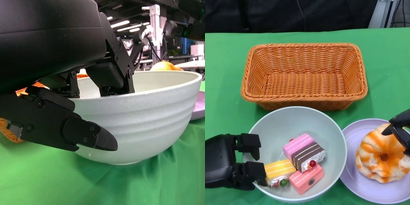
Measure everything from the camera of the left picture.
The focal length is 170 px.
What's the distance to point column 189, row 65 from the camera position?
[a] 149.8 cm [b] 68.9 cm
[a]
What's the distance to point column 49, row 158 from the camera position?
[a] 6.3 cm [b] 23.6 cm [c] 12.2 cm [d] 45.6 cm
[b]
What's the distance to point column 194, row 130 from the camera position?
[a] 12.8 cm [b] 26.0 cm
[b]
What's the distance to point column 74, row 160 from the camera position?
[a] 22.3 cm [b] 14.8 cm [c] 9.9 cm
[a]
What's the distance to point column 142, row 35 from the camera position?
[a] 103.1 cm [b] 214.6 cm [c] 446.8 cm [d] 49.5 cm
[b]
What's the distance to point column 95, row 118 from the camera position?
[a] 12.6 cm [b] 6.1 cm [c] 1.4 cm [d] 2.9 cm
[a]
